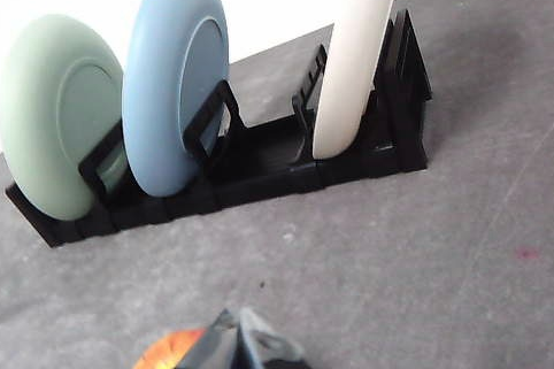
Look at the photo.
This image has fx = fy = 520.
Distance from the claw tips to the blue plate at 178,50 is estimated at 295 mm.
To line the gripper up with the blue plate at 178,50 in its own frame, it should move 45 mm left and 51 mm up.
